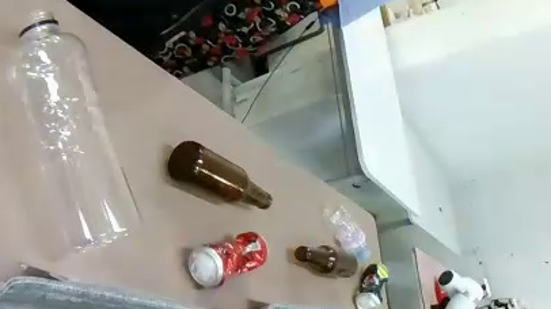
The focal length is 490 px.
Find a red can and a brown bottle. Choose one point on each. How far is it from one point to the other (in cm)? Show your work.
Red can: at (213, 263), depth ≈ 56.4 cm
Brown bottle: at (193, 163), depth ≈ 57.0 cm
Gap in the image plane ≈ 12.2 cm
Depth gap = 57.0 - 56.4 = 0.6 cm
Straight-line distance = sqrt(gap in the image plane^2 + depth gap^2) = sqrt(12.2^2 + 0.6^2) = 12.2 cm
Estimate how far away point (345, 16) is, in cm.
130.0
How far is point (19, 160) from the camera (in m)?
0.384
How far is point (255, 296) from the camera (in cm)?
70.5
